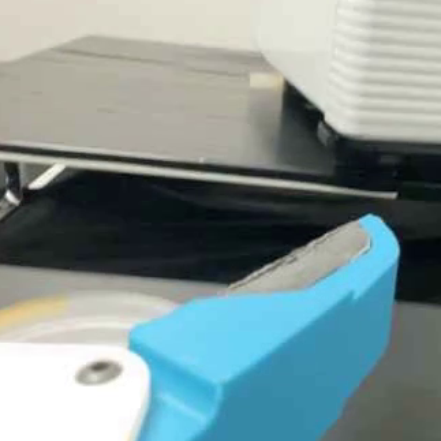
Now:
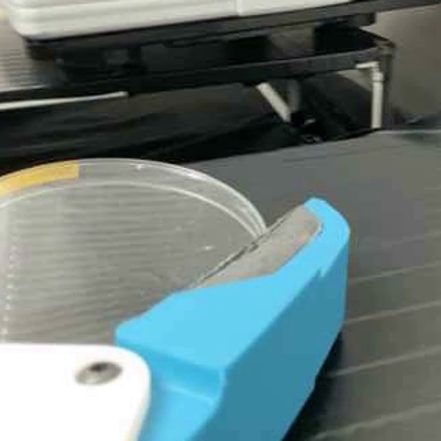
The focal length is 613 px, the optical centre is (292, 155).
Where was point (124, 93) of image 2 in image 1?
[396, 195]
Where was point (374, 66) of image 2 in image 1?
out of view
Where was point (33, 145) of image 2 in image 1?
[254, 203]
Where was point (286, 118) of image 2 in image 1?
out of view
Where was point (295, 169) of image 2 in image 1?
out of view
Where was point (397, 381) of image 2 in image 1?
out of view
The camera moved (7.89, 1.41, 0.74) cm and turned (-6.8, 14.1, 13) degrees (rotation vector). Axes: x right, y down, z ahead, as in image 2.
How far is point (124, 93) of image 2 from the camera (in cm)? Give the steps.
In image 1: (396, 195)
Lens distortion: small
Corrected for the turn = (396, 195) rotated by (6.8, -14.1, -13) degrees = (243, 115)
Parallax in x = 243 - 124 = 119 px
Pixels from centre = 243 - 292 = -49 px
Depth = (focal length * move right - pixels from centre * move ahead) / parallax = (613 * 7.89 - (-49) * 0.74) / 119 = (4836.57 - (-36.26)) / 119 = 4872.83 / 119 = 40.9 cm
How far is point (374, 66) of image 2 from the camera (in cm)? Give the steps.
In image 1: out of view, so can't triangulate
Depth by eye ≈ 43.8 cm
